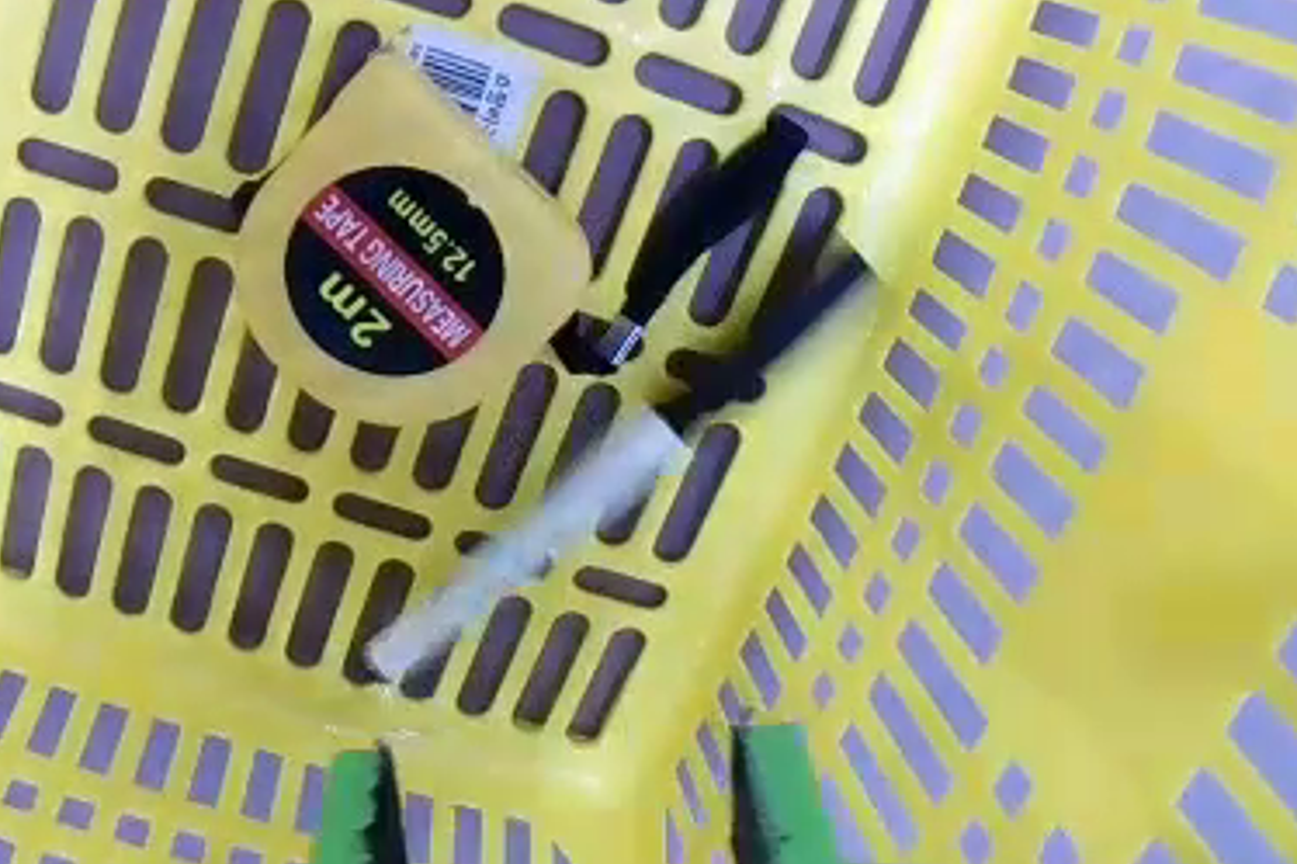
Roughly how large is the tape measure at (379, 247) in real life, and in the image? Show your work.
True size ≈ 5.7 cm
Opposite edges: (285, 158), (511, 374)
Size in the image = √((511 − 285)² + (374 − 158)²) = 313 px
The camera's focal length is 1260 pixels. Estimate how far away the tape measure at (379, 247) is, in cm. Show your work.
Depth = focal length × true size ÷ size in the image = 1260 × 5.7 ÷ 313 = 22.9 cm
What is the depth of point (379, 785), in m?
0.14
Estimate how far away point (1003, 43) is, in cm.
22.2
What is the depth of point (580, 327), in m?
0.25
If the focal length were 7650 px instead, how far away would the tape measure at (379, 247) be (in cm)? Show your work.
Depth = focal length × true size ÷ size in the image = 7650 × 5.7 ÷ 313 = 139.3 cm
